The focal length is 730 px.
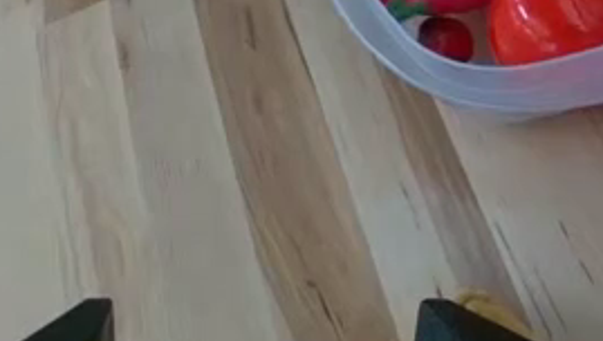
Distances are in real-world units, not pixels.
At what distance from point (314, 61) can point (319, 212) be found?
7.6 cm

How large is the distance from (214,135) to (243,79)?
0.031 meters

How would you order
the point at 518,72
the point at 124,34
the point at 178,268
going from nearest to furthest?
1. the point at 518,72
2. the point at 178,268
3. the point at 124,34

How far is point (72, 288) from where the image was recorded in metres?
0.313

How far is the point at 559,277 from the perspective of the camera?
27.1 cm

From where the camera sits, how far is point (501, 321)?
0.263 m

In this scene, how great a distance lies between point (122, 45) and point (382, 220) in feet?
0.555

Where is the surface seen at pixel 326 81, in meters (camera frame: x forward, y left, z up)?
(0.332, -0.010, 0.039)

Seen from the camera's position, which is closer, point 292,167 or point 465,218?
point 465,218

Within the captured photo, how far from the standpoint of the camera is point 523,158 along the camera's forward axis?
0.966 feet

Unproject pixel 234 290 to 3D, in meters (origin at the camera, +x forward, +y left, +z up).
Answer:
(0.296, 0.028, -0.049)

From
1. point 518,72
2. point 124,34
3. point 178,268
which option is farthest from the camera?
point 124,34

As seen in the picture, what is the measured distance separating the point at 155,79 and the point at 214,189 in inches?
2.86

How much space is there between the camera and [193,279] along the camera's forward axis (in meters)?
0.302

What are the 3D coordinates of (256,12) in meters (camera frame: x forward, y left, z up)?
(0.360, 0.023, 0.077)

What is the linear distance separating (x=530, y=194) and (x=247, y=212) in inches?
4.42

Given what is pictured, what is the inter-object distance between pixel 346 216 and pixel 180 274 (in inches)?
2.92

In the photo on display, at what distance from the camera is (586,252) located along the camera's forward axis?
10.73 inches

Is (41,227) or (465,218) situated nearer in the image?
(465,218)

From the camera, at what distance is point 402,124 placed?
0.313 meters

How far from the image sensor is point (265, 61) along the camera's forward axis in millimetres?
346

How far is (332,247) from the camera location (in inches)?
11.63

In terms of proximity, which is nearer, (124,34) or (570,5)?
(570,5)
